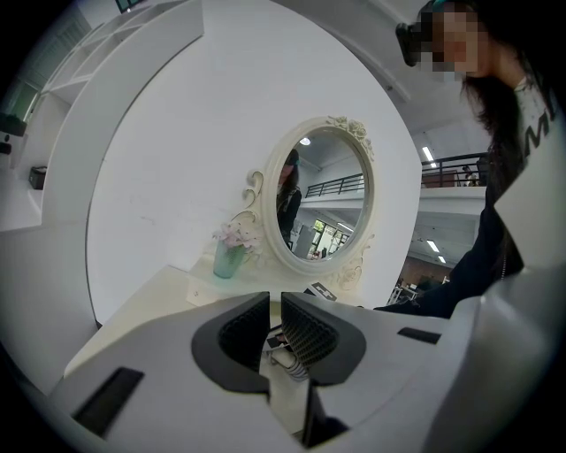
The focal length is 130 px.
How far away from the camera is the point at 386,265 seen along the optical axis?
0.680 meters

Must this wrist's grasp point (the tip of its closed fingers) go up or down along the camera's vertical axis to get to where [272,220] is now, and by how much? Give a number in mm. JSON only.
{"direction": "up", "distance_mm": 72}

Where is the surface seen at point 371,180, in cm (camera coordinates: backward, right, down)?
(-54.2, 43.2, -22.1)

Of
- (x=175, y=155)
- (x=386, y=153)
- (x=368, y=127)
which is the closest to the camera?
(x=175, y=155)

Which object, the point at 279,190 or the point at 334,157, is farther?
the point at 334,157

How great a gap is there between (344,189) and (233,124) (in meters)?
0.507

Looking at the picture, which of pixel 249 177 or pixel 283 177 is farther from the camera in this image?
pixel 283 177

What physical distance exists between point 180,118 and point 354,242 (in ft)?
2.806

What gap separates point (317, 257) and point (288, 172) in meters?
0.357

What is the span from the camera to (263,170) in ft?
1.302

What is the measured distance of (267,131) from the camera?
1.273 ft

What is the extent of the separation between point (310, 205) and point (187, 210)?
1.421 ft

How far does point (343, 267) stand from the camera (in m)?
0.551

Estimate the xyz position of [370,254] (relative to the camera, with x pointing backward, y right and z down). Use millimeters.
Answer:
(-592, 450, 141)

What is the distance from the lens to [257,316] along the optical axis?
0.279 ft

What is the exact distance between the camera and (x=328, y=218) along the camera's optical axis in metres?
0.540

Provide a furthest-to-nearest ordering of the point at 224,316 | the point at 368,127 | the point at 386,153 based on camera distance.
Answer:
the point at 386,153 → the point at 368,127 → the point at 224,316

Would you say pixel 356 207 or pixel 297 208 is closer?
pixel 297 208

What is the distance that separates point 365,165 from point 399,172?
1.039ft

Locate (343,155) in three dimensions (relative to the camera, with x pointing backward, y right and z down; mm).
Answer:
(-518, 278, -316)

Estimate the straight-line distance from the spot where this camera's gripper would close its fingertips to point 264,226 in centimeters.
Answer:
32.1

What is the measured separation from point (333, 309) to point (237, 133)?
0.495 m

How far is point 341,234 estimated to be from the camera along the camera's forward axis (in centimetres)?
56.6

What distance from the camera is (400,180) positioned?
0.621m

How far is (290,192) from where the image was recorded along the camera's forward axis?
0.464 metres

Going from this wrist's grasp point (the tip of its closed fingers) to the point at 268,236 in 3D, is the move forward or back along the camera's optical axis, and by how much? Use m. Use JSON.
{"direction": "forward", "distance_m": 0.319}

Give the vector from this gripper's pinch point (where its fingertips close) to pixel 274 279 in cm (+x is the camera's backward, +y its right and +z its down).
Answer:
(-34.8, -3.0, 13.5)
